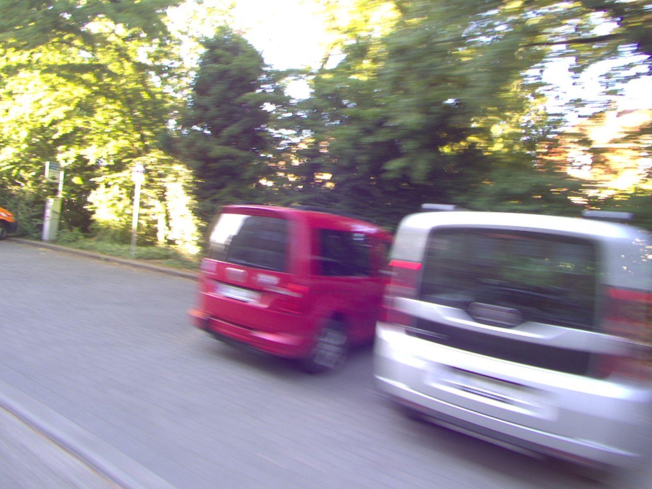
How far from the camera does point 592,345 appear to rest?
8.26ft

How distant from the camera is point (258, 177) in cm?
1219

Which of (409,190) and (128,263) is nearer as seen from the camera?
(409,190)

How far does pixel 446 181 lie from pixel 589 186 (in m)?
2.56

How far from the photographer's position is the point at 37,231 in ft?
54.6

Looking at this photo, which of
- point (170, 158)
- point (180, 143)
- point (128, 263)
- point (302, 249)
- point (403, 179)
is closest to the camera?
point (302, 249)

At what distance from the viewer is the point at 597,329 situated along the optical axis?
2.47 metres

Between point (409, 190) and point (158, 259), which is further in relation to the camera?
point (158, 259)

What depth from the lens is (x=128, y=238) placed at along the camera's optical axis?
50.2 feet

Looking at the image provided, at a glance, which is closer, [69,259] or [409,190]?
[409,190]

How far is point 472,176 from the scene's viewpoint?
8.80m

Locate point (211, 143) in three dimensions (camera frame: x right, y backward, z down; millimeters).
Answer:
(-3155, -11202, -2686)

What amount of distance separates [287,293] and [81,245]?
45.1 ft

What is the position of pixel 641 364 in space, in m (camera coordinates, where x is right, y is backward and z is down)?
(1.98, -2.48, 0.72)

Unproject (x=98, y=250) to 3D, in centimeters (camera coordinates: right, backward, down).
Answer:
(-802, -1425, 19)

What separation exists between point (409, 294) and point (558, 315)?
1.08 m

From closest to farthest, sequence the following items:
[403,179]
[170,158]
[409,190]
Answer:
1. [403,179]
2. [409,190]
3. [170,158]

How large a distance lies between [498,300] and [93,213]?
19.6 m

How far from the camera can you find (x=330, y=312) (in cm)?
446

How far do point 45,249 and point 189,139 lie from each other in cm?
771

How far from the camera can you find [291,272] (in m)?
4.14

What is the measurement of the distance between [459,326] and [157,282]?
8613 millimetres

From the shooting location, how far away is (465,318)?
2924mm
